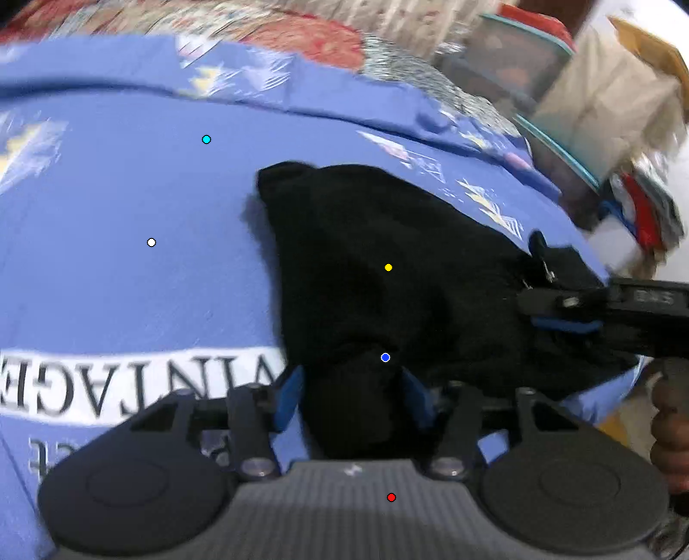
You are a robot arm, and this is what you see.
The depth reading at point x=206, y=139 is 284 millimetres.
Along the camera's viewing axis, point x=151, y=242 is 173 millimetres out.
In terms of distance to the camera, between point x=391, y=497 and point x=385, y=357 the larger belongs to point x=385, y=357.
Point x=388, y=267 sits 165 millimetres from the camera.
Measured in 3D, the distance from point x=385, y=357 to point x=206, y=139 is 291 millimetres.
